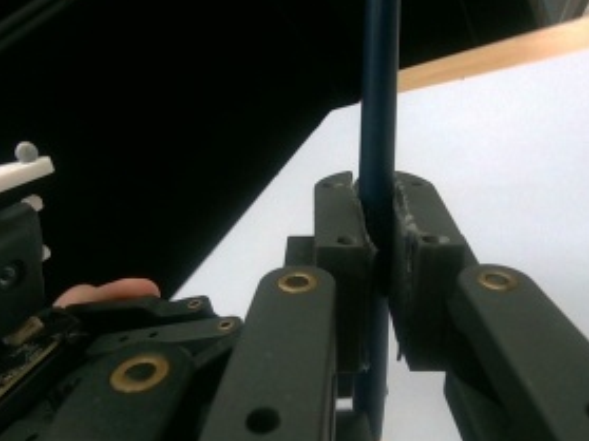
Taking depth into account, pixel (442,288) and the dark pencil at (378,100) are 0.04 m apart.
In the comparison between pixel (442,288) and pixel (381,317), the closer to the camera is pixel (442,288).
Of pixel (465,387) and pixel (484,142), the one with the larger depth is pixel (484,142).
